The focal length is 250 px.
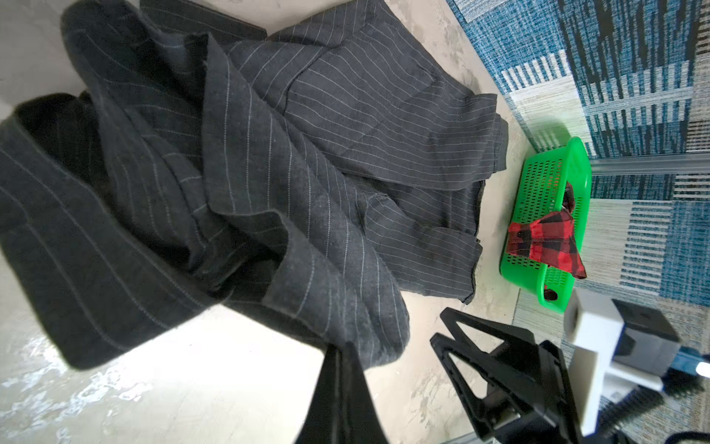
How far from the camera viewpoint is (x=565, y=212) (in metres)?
0.524

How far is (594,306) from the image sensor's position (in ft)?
0.559

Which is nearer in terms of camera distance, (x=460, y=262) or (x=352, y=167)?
(x=352, y=167)

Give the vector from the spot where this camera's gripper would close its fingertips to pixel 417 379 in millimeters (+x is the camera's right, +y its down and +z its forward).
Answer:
(140, 229, 356)

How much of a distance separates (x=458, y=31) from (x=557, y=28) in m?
0.168

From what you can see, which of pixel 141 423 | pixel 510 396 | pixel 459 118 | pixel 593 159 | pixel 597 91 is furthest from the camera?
pixel 593 159

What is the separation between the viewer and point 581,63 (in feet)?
1.528

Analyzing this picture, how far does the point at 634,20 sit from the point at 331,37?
0.495 metres

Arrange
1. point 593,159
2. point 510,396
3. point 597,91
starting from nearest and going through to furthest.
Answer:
point 510,396
point 597,91
point 593,159

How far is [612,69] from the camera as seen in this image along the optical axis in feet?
1.510

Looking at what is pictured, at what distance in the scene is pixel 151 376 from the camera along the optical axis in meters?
0.214

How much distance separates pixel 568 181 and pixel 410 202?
0.625 meters

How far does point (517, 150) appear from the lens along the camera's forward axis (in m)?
0.618

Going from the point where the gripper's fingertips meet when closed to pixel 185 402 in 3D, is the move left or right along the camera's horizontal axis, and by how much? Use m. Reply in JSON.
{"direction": "left", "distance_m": 0.144}

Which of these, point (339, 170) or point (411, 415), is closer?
point (339, 170)

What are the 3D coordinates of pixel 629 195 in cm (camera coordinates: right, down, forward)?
(74.8, -4.5, 64.1)

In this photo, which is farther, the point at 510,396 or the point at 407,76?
the point at 407,76

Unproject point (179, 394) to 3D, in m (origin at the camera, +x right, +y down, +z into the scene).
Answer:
(-0.148, 0.155, 0.228)

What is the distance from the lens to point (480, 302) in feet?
1.877

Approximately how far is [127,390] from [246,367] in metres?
0.097

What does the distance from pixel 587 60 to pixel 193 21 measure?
2.115 ft

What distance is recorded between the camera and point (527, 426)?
18.3cm

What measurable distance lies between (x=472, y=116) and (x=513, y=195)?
32.5 cm

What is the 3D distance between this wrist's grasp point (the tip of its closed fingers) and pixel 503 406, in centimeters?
19.3

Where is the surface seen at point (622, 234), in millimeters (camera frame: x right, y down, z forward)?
(718, 48, 630)

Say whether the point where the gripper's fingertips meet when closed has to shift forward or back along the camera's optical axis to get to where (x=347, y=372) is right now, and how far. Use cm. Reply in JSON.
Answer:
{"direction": "back", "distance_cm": 1.7}

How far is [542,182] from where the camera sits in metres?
0.583
